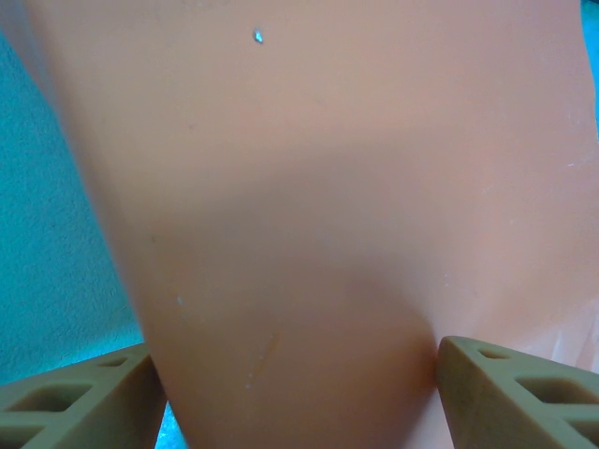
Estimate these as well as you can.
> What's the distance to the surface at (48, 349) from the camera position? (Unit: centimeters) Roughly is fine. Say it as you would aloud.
Eleven centimetres
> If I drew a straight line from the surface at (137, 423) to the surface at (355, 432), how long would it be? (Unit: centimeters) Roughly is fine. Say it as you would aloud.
Five centimetres
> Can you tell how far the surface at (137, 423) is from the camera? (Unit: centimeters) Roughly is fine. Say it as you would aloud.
Eight centimetres
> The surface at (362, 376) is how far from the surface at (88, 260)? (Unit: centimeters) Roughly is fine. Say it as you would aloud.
Nine centimetres
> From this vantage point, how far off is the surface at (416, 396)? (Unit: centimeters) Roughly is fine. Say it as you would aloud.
Ten centimetres
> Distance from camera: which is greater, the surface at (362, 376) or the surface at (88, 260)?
The surface at (88, 260)
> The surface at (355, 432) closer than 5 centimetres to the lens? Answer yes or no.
No
